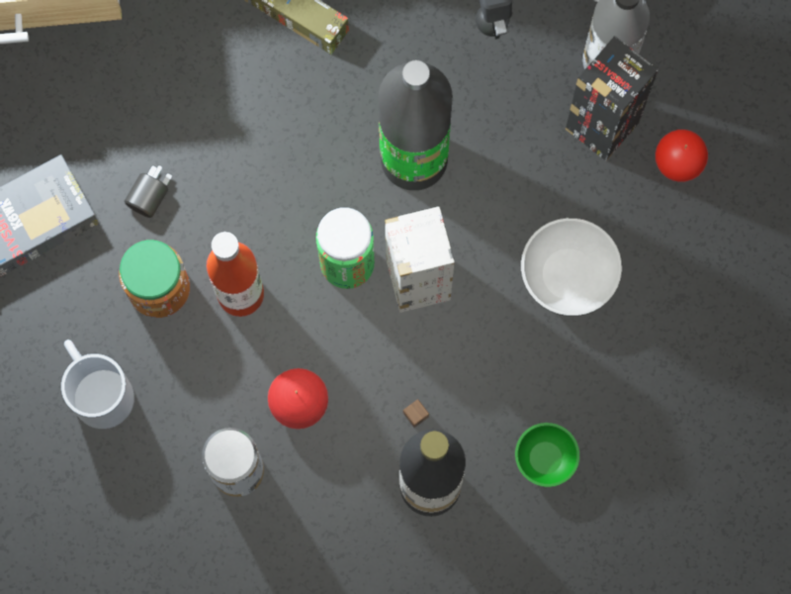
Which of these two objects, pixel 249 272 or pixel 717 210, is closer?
pixel 249 272

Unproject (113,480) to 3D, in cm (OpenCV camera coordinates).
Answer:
(-35.2, 22.9, 241.8)

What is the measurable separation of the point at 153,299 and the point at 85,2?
0.374m

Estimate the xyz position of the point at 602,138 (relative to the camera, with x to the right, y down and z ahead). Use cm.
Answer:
(26.2, -20.1, 245.5)

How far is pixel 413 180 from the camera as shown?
2467 millimetres

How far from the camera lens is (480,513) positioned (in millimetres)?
2406

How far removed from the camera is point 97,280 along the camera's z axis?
248.1 centimetres

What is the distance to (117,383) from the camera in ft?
8.017

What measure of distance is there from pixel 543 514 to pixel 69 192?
2.372ft

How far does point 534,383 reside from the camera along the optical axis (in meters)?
2.446

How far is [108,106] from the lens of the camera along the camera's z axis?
2.538m

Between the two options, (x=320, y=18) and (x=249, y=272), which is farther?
(x=320, y=18)

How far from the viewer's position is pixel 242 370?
245.1cm

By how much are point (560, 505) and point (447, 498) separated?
0.190 metres

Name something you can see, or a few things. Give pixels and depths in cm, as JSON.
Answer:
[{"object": "block", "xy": [415, 413], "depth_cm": 241.4}, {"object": "bowl", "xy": [547, 454], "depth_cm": 242.0}]

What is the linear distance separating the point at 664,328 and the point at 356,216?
1.404 ft

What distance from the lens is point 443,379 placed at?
96.37 inches
